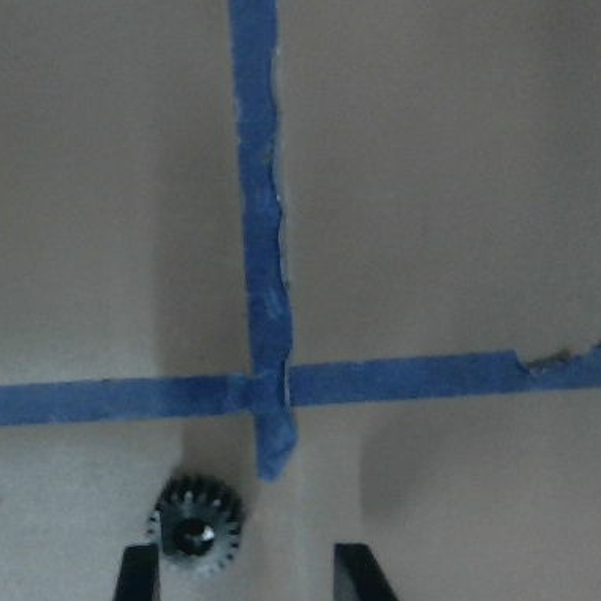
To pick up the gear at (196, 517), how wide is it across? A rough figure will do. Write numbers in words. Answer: two centimetres
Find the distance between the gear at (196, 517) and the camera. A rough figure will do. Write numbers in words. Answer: seventeen centimetres
